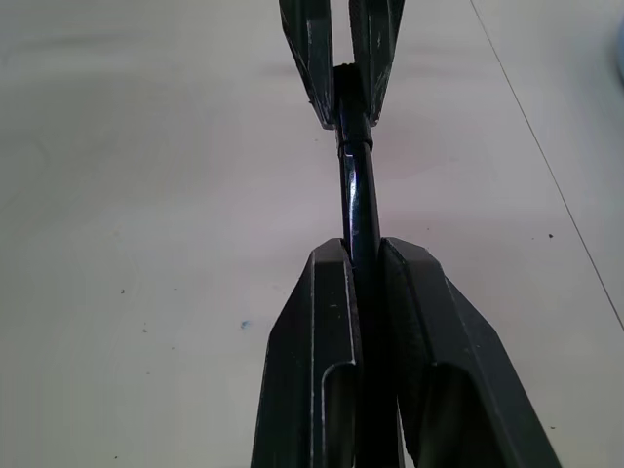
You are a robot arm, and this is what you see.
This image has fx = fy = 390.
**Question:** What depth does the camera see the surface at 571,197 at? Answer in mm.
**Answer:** I'd say 268 millimeters.

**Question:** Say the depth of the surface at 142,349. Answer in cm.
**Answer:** 17.2 centimeters.

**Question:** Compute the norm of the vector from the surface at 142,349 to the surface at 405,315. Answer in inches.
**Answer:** 5.7 inches or so.

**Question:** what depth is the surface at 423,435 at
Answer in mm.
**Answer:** Roughly 61 millimeters from the viewpoint.

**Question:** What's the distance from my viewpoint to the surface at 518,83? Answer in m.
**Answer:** Its depth is about 0.314 meters.

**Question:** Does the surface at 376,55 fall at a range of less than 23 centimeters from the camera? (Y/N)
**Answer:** Y

